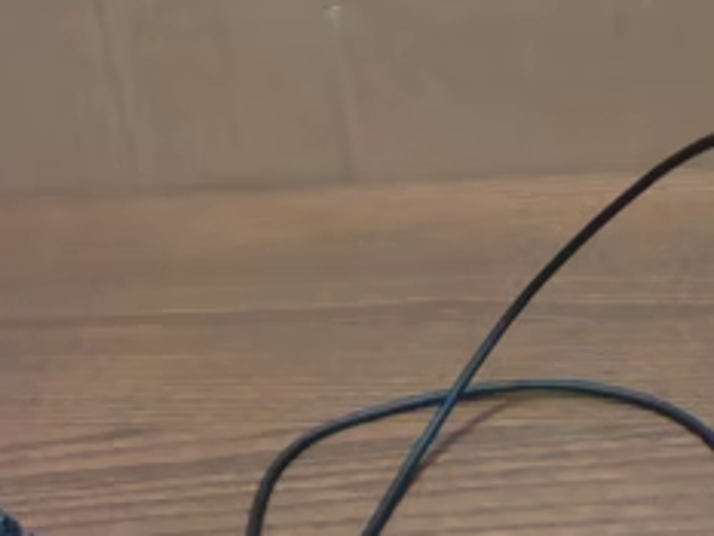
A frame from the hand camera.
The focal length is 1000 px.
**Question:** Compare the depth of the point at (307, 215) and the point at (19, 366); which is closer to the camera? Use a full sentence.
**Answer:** Between the point at (307, 215) and the point at (19, 366), the one that comes first in depth is the point at (19, 366).

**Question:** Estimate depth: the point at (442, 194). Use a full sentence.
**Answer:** The point at (442, 194) has a depth from the camera of 62.6 cm.

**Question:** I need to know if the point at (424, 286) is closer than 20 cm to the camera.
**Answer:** Nope.

